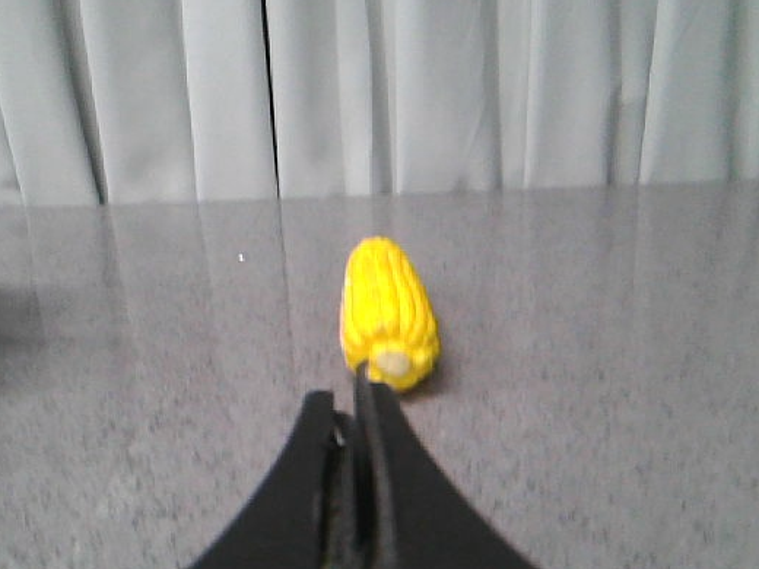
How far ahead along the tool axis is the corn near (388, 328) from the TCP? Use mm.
223
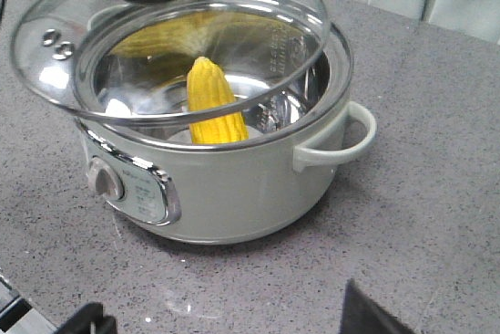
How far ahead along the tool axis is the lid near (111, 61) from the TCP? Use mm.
339
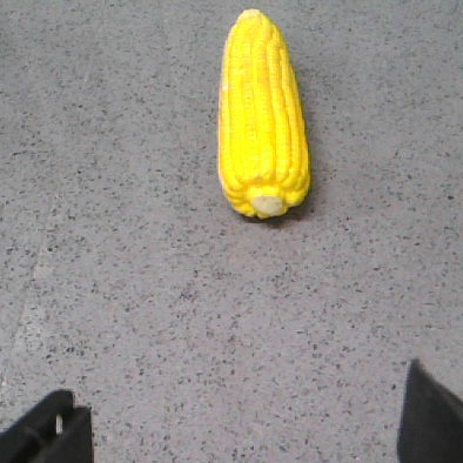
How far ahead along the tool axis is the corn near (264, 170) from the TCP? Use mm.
204
